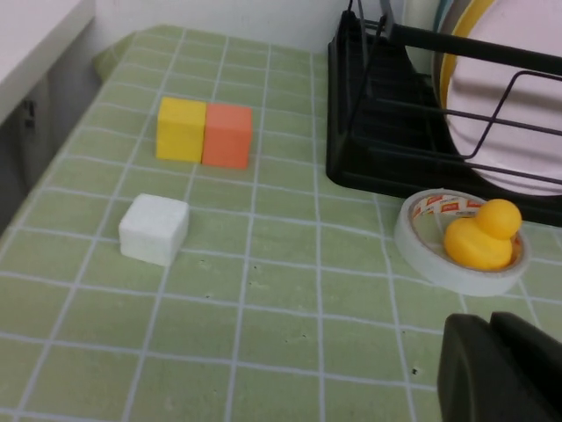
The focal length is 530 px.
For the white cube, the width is 3.7 centimeters.
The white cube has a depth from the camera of 29.4 centimeters.
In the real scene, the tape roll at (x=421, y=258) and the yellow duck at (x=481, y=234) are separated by 4.3 centimeters, point to point.
